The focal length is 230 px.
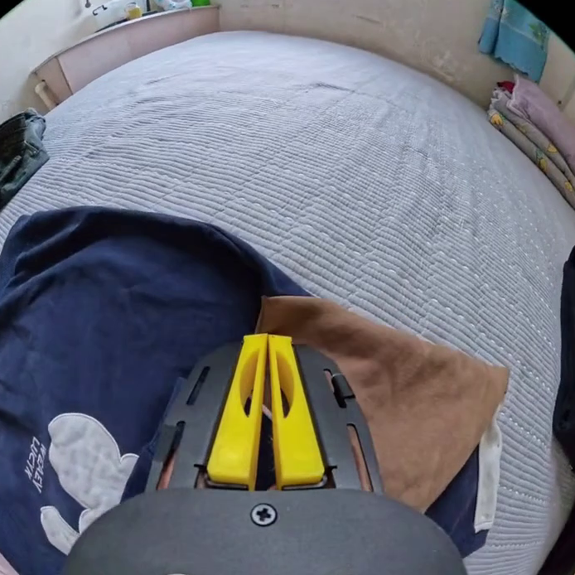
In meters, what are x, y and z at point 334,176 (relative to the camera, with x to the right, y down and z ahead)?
(0.052, -0.124, 0.244)

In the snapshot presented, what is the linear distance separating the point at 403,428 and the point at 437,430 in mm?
29

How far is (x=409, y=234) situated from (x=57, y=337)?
33.0cm

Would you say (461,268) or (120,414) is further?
(461,268)

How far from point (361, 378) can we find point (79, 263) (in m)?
0.244

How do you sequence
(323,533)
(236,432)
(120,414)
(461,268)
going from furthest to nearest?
1. (461,268)
2. (120,414)
3. (236,432)
4. (323,533)

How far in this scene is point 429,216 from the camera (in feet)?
0.780

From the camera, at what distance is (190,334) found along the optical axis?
0.471ft

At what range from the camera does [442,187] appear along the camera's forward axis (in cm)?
27.4

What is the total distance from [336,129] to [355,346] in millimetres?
314

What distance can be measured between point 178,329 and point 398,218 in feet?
0.757

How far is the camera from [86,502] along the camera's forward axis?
0.068m

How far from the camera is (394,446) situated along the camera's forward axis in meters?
0.111

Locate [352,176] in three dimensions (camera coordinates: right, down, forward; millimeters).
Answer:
(74, -128, 248)

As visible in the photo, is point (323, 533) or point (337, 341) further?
point (337, 341)

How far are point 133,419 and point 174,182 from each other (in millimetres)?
226

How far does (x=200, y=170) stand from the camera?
0.757ft

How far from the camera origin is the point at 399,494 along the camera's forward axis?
0.317 ft

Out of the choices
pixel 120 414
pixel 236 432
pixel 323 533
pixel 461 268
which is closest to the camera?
pixel 323 533

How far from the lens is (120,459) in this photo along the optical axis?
94 mm

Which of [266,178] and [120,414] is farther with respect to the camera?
[266,178]

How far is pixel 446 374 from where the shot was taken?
0.136 m

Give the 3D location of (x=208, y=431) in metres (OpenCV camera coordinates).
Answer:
(-0.024, 0.043, 0.058)
